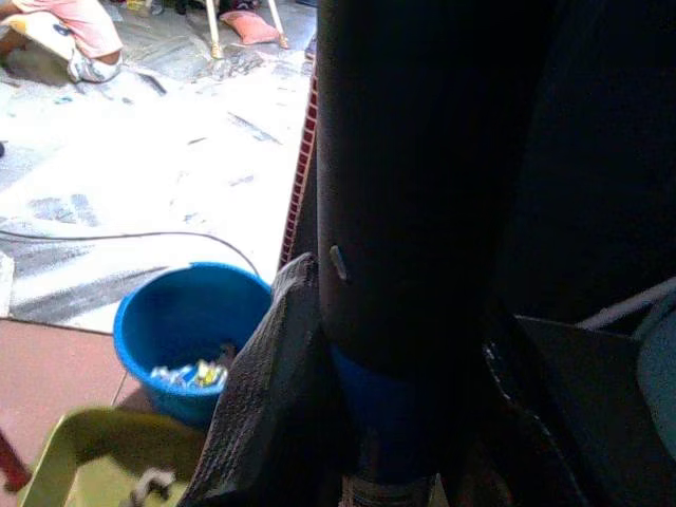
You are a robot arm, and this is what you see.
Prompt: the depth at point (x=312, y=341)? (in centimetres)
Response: 6.2 centimetres

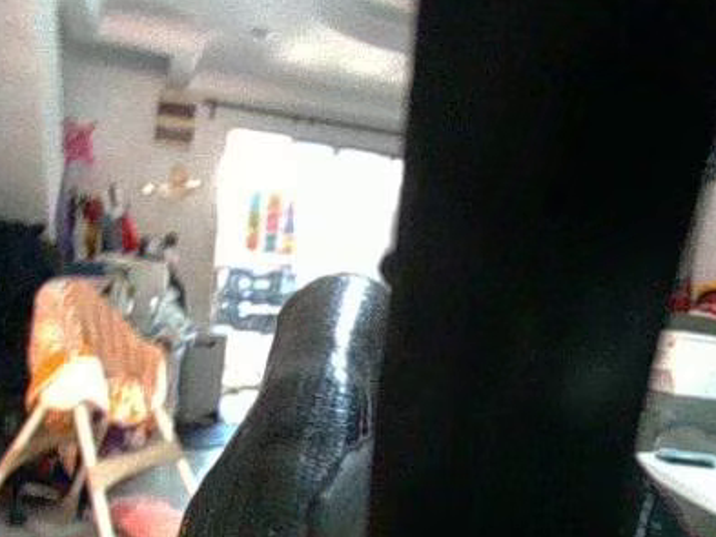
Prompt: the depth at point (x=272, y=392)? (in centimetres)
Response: 8.2 centimetres

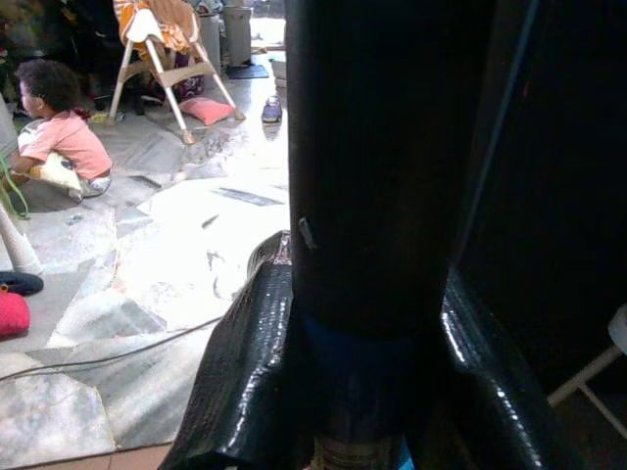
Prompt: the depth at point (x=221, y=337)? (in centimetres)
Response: 6.0 centimetres

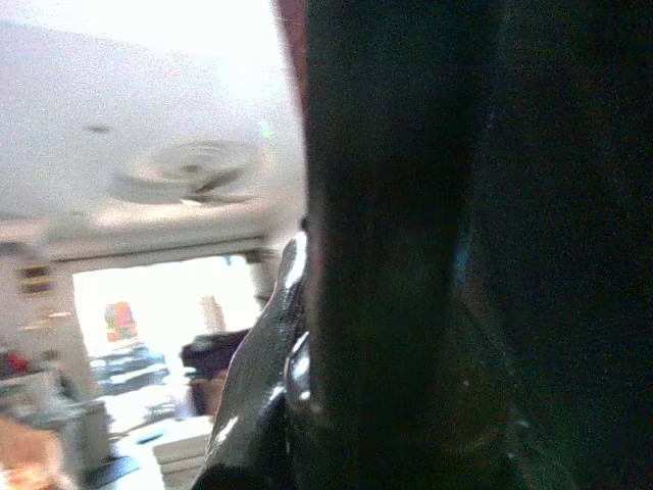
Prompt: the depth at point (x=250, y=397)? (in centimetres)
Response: 6.0 centimetres

